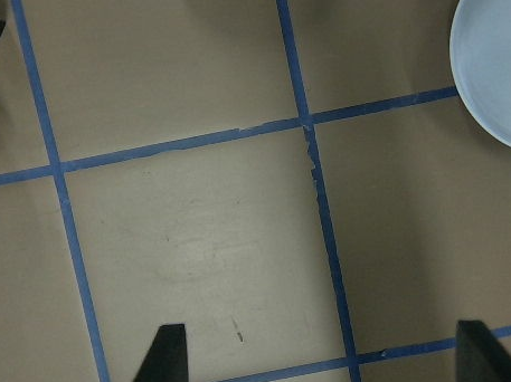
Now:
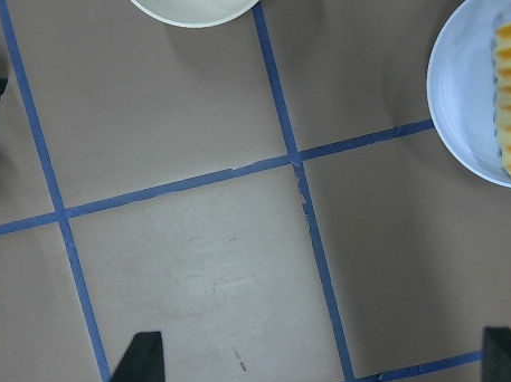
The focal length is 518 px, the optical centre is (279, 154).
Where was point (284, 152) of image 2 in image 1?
[295, 114]
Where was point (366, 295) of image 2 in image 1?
[372, 268]
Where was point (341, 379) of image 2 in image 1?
[342, 354]
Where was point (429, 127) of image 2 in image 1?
[449, 95]
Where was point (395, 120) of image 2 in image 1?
[413, 85]
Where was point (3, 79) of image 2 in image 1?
[1, 21]
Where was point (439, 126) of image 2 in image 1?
[462, 90]
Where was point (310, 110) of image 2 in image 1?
[324, 70]
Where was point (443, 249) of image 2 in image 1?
[455, 224]
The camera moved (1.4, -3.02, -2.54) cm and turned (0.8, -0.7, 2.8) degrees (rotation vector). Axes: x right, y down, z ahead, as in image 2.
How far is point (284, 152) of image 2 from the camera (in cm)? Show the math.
Match in image 1: (295, 114)
Lens distortion: small
With the camera's turn undone = (295, 114) rotated by (-0.8, 0.7, -2.8) degrees = (300, 120)
Shift in y = 120 - 152 = -32 px
Pixels from centre = 120 - 154 = -34 px
Depth = (focal length · move down - pixels from centre · move ahead) / shift = (518 · (-3.02) - (-34) · (-2.54)) / (-32) = (-1564.36 - 86.36) / (-32) = -1650.72 / (-32) = 51.6 cm
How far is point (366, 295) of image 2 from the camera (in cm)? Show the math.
Match in image 1: (372, 268)
Lens distortion: small
With the camera's turn undone = (372, 268) rotated by (-0.8, 0.7, -2.8) degrees = (385, 271)
Shift in y = 271 - 295 = -24 px
Pixels from centre = 271 - 154 = 117 px
Depth = (focal length · move down - pixels from centre · move ahead) / shift = (518 · (-3.02) - 117 · (-2.54)) / (-24) = (-1564.36 - (-297.18)) / (-24) = -1267.18 / (-24) = 52.8 cm
